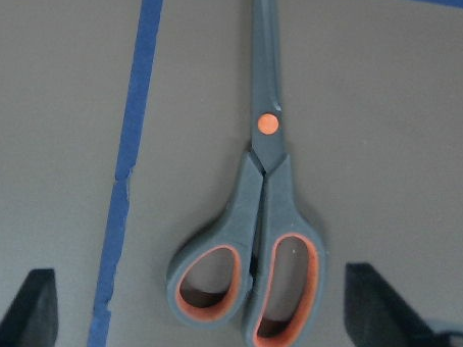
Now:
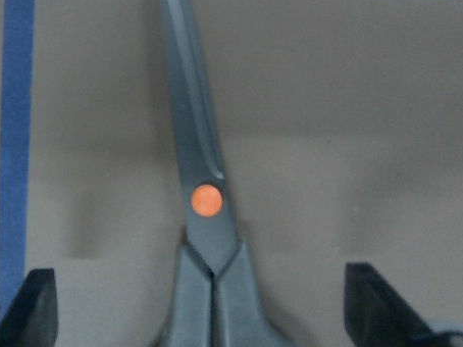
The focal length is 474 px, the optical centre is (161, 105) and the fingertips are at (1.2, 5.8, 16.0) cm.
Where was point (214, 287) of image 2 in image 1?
[265, 180]
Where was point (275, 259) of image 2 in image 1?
[306, 169]
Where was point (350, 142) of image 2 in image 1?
[368, 97]
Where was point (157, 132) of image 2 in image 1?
[239, 75]
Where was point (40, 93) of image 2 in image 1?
[162, 40]
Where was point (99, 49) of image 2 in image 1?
[207, 14]
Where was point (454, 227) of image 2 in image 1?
[430, 162]
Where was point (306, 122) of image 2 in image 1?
[340, 81]
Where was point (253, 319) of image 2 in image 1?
[288, 204]
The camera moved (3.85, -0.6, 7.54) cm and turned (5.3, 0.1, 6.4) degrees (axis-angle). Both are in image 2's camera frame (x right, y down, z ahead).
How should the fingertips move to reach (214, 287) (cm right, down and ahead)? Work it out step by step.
Same point in image 1: (265, 180)
Lens distortion: small
With the camera's turn undone = (265, 180) rotated by (-5.3, -0.1, -6.4) degrees = (276, 213)
Parallax in y = 213 - 287 = -74 px
Pixels from centre = 213 - 105 = 108 px
Depth = (focal length * move down - pixels from centre * move ahead) / parallax = (474 * (-0.6) - 108 * 7.54) / (-74) = (-284.4 - 814.32) / (-74) = -1098.72 / (-74) = 14.8 cm
Right of the camera = (x - centre x) * depth / focal length = (214 - 161) * 14.8 / 474 = 1.7 cm
Down from the camera = (y - centre y) * depth / focal length = (287 - 105) * 14.8 / 474 = 5.7 cm
From the fingertips = (right, down, depth) - fingertips = (1.7, 5.7, 14.8) - (1.2, 5.8, 16.0) = (0.5, -0.1, -1.2) cm
Would closing now pinch that exact spot? yes
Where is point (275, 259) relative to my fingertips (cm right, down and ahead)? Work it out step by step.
Same point in image 1: (306, 169)
Lens distortion: small
With the camera's turn undone = (306, 169) rotated by (-5.3, -0.1, -6.4) degrees = (316, 197)
Parallax in y = 197 - 259 = -62 px
Pixels from centre = 197 - 105 = 92 px
Depth = (focal length * move down - pixels from centre * move ahead) / parallax = (474 * (-0.6) - 92 * 7.54) / (-62) = (-284.4 - 693.68) / (-62) = -978.08 / (-62) = 15.8 cm
Right of the camera = (x - centre x) * depth / focal length = (275 - 161) * 15.8 / 474 = 3.8 cm
Down from the camera = (y - centre y) * depth / focal length = (259 - 105) * 15.8 / 474 = 5.1 cm
From the fingertips = (right, down, depth) - fingertips = (3.8, 5.1, 15.8) - (1.2, 5.8, 16.0) = (2.6, -0.7, -0.2) cm
Would closing now pinch that exact spot? maybe
